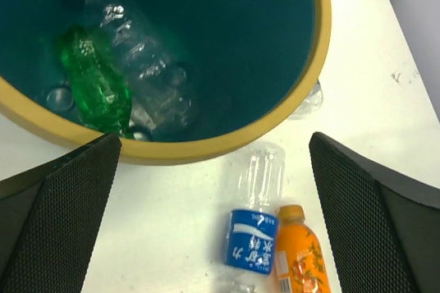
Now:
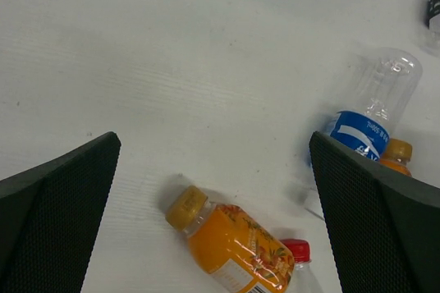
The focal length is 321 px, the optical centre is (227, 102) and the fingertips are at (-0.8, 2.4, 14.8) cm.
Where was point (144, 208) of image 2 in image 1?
out of view
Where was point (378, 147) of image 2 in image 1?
[268, 232]
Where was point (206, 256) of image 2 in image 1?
out of view
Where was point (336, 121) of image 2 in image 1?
[230, 221]
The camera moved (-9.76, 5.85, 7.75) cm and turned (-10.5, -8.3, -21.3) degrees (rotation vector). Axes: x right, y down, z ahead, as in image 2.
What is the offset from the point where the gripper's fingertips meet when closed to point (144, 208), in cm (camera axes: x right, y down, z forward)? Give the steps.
Match in image 1: out of view, so can't triangulate
Depth ~ 29.9 cm
Right of the camera ~ -7.9 cm
Down from the camera ~ 10.0 cm
From the fingertips = (right, down, depth) - fingertips = (-7.9, 10.0, 29.9) - (-0.8, 2.4, 14.8) = (-7.1, 7.6, 15.1) cm
Would closing now pinch that exact spot? no
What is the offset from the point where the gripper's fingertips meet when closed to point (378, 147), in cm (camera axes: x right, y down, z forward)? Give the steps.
Match in image 1: (268, 232)
Lens distortion: small
With the camera's turn undone = (268, 232) rotated by (10.5, 8.3, 21.3) degrees = (274, 184)
Parallax in x = 274 - 378 = -104 px
Pixels from centre = 274 - 227 = 47 px
Depth = (focal length * move right - pixels from centre * move ahead) / parallax = (321 * (-9.76) - 47 * 7.75) / (-104) = (-3132.96 - 364.25) / (-104) = -3497.21 / (-104) = 33.6 cm
Right of the camera = (x - centre x) * depth / focal length = (378 - 227) * 33.6 / 321 = 15.8 cm
Down from the camera = (y - centre y) * depth / focal length = (147 - 102) * 33.6 / 321 = 4.7 cm
From the fingertips = (right, down, depth) - fingertips = (15.8, 4.7, 33.6) - (-0.8, 2.4, 14.8) = (16.6, 2.3, 18.8) cm
Would closing now pinch that exact spot? no
